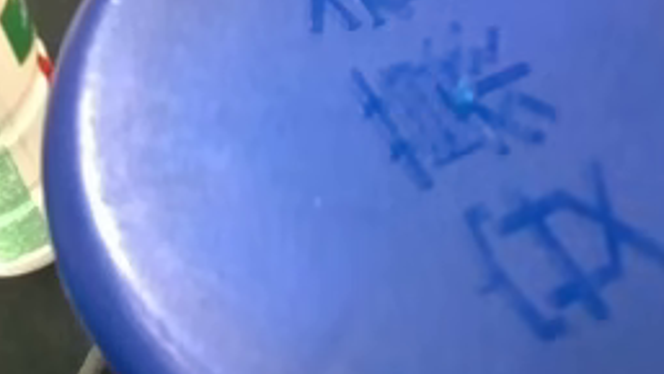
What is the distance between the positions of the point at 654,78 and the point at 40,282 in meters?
0.197

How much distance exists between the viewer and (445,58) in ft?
0.210

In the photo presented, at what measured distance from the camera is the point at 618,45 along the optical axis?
0.065 meters

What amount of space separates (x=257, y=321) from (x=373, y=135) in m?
0.016

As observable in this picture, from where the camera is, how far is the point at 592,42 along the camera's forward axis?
0.065 metres

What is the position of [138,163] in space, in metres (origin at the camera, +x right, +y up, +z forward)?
(-0.014, 0.002, 0.060)

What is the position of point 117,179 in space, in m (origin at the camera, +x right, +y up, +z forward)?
(-0.015, 0.000, 0.060)

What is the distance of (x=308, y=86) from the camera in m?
0.063

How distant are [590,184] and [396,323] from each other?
17mm

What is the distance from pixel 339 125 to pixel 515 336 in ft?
0.064

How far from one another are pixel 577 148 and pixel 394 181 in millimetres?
13

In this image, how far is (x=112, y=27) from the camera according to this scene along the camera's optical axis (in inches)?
2.61

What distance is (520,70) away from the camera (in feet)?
0.209

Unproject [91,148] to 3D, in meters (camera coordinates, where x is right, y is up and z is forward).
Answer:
(-0.017, 0.003, 0.061)

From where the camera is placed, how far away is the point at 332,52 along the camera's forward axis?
64 millimetres

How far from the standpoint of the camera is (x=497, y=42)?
6.5 centimetres

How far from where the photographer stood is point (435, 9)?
6.6 cm
